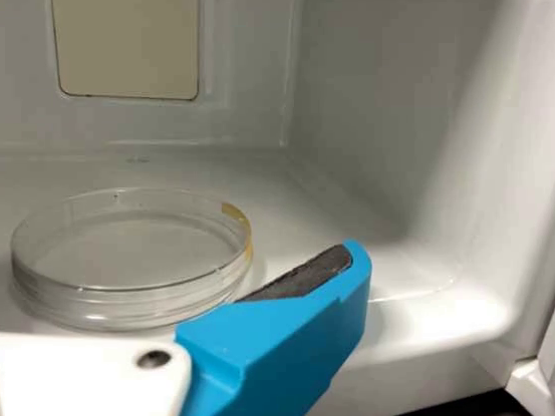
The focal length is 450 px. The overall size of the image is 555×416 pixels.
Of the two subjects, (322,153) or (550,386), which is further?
(322,153)

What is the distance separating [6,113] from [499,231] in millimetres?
330

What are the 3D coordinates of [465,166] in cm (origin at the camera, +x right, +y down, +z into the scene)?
(9.0, -2.0, 21.4)

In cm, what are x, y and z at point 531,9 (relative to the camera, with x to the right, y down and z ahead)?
(10.2, -8.0, 17.7)

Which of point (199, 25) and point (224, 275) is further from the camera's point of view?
point (199, 25)

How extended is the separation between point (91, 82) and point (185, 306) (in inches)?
9.17

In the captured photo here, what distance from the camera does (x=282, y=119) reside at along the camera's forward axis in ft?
1.281

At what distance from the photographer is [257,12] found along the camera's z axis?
34.6 cm

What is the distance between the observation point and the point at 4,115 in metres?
0.332

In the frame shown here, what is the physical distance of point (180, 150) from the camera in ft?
1.204

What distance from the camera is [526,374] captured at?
19.1cm

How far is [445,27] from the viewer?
225 millimetres

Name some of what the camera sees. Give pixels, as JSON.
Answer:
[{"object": "clear round petri dish", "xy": [124, 300]}]

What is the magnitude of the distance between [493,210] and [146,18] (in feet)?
0.882

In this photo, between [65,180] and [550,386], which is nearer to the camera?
[550,386]

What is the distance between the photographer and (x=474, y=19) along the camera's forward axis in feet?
0.676

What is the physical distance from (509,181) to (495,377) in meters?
0.084

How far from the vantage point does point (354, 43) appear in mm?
304
